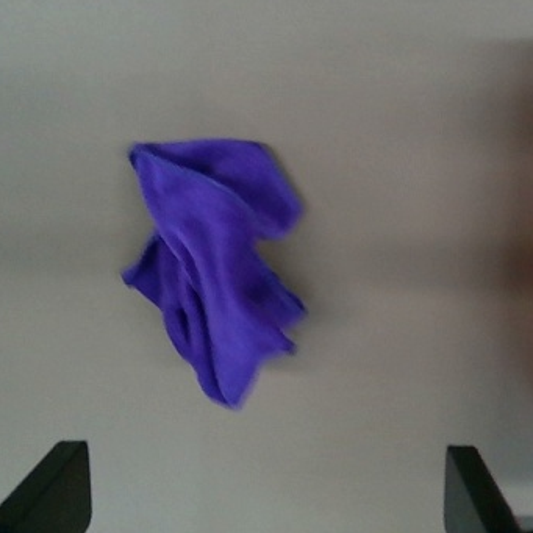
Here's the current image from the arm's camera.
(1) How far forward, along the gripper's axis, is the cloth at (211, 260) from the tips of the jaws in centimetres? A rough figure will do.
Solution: 19 cm
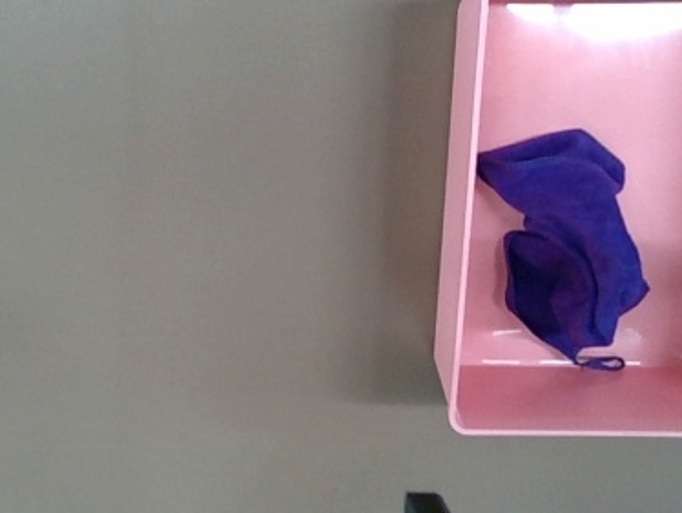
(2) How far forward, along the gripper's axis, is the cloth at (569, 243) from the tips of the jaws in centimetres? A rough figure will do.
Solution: 35 cm
